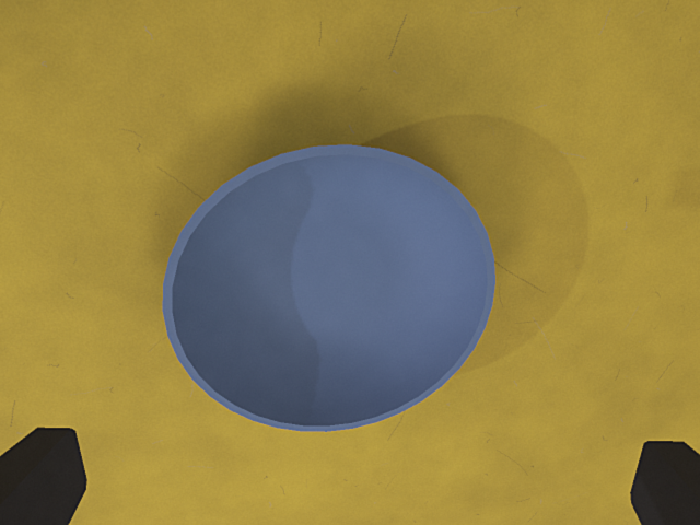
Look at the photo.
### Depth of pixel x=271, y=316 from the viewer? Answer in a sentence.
By my estimate, pixel x=271, y=316 is 8.4 inches from the camera.

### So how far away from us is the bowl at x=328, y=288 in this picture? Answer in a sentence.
Looking through the camera, the bowl at x=328, y=288 is about 8.3 inches away.

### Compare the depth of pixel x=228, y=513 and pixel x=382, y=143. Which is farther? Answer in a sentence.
Of pixel x=228, y=513 and pixel x=382, y=143, the one farther from the camera is pixel x=228, y=513.

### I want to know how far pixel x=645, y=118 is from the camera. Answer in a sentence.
The estimated depth of pixel x=645, y=118 from the camera is 8.0 inches.

